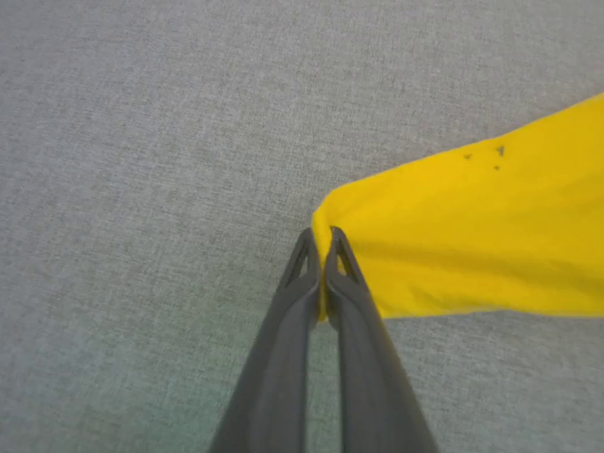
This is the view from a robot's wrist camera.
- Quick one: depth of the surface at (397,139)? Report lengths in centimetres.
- About 13.4 cm
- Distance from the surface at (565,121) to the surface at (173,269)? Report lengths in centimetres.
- About 18.7 cm
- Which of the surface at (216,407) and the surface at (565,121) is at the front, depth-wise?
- The surface at (216,407)
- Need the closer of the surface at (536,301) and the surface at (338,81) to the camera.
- The surface at (536,301)
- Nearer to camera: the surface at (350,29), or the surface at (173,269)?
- The surface at (173,269)
